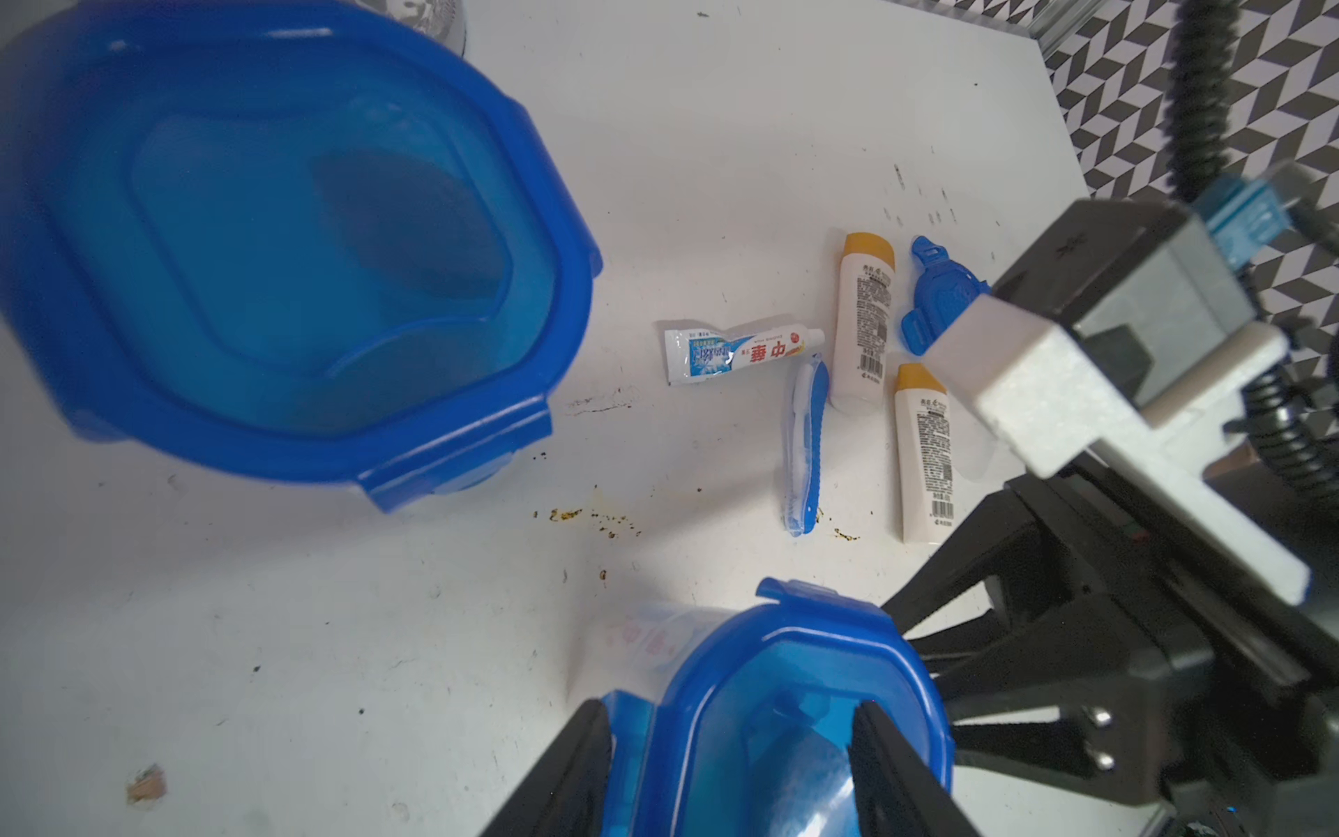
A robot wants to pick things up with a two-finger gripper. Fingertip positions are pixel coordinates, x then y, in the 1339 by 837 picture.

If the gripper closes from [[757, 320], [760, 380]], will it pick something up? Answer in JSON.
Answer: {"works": true}

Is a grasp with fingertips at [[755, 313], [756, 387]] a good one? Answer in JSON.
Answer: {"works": true}

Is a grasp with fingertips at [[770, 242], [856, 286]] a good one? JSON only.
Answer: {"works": false, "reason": "finger_hits_object"}

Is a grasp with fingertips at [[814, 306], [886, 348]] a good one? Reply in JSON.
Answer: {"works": true}

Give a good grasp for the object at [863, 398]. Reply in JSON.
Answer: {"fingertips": [[811, 289], [892, 329]]}

